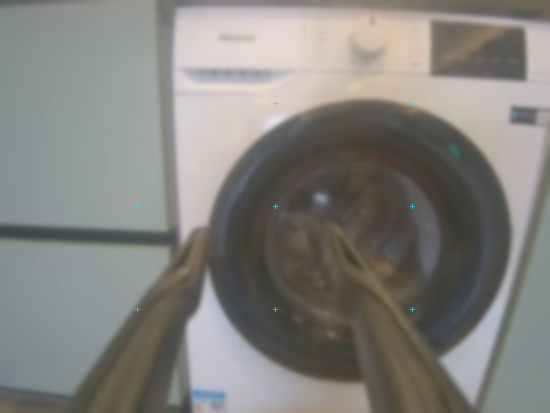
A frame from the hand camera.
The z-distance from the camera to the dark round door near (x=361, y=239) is 19.5 inches.
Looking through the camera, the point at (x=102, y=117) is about 17.2 inches away.
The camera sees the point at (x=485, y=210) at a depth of 16.7 inches.
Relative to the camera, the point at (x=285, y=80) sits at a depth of 16.7 inches.
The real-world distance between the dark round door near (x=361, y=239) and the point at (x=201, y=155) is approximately 12.1 inches.
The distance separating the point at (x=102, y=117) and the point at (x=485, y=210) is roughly 24.1 inches.
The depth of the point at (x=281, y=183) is 17.5 inches.
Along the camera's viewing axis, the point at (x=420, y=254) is 19.0 inches out.
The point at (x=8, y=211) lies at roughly 19.0 inches from the camera.
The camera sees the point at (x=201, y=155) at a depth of 17.6 inches.
